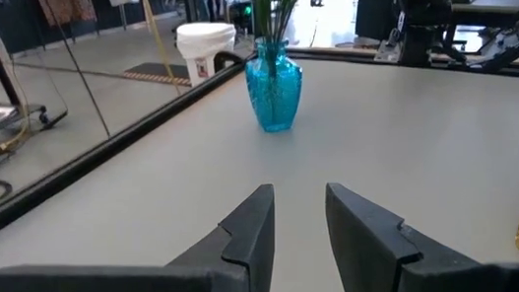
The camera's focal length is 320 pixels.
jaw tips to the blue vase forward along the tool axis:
34.3 cm
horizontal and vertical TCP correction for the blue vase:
left: 0.5 cm, then up: 0.2 cm
